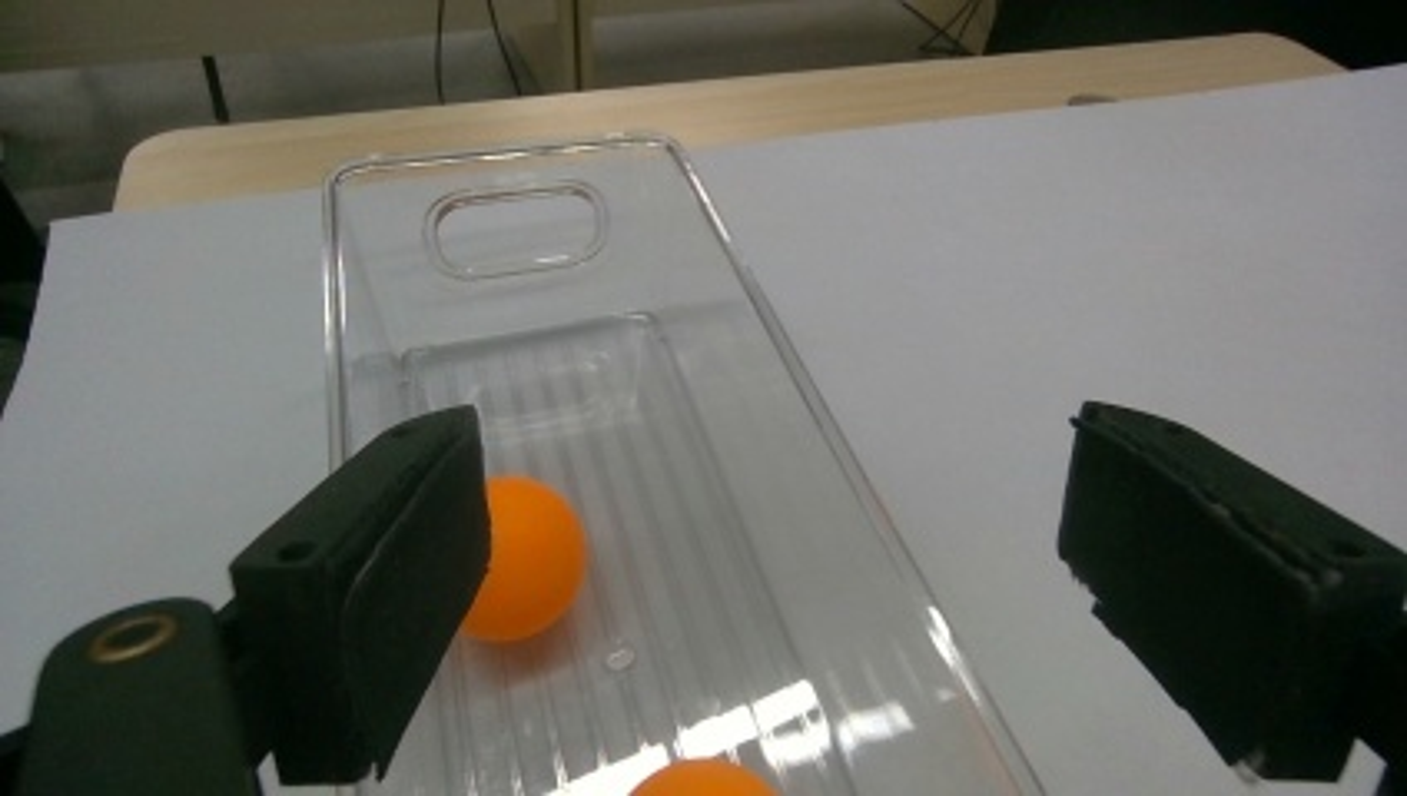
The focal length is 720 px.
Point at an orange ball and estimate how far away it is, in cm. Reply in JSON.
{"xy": [535, 575], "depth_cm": 17.4}
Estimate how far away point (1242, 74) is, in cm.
50.8
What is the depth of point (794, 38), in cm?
162.0
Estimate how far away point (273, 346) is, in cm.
24.9
